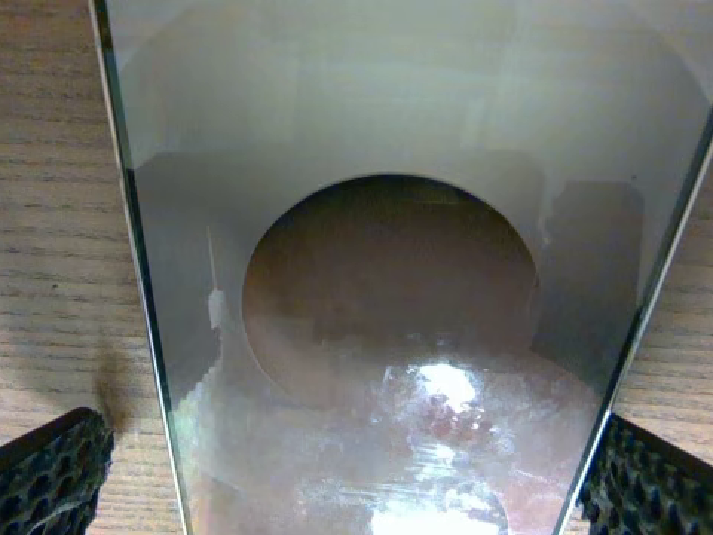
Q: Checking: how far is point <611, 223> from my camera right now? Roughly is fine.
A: 3 inches
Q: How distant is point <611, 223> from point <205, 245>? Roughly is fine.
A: 2 inches
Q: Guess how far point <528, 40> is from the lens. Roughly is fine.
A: 2 inches
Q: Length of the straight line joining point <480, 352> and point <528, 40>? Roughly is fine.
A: 2 inches
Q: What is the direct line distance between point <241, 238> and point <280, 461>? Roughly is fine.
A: 2 inches
